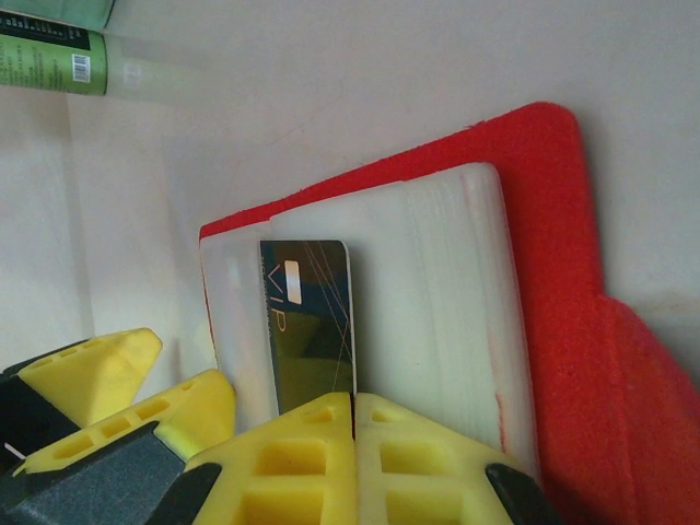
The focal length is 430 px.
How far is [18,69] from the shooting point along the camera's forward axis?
303 millimetres

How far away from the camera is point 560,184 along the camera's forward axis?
63 millimetres

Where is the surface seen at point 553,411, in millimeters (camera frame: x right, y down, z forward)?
(32, 23, 67)

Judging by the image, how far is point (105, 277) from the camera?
45.4 centimetres

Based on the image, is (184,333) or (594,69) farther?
(184,333)

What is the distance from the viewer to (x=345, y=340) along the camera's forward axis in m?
0.09

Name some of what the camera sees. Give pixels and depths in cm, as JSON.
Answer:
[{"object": "credit card", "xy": [310, 323], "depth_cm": 10.3}]

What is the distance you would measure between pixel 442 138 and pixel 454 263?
0.03 meters

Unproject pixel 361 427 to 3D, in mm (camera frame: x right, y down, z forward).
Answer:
(2, 29, 76)

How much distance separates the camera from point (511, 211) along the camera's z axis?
0.225ft

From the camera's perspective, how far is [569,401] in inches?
2.55

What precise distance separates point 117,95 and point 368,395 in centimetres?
32.7

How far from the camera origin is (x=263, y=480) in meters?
0.06

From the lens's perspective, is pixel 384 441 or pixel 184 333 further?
pixel 184 333

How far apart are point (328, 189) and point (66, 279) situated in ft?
1.98

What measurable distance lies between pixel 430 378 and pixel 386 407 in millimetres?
11

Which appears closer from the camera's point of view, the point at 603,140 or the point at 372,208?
the point at 603,140

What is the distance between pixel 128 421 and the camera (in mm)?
135
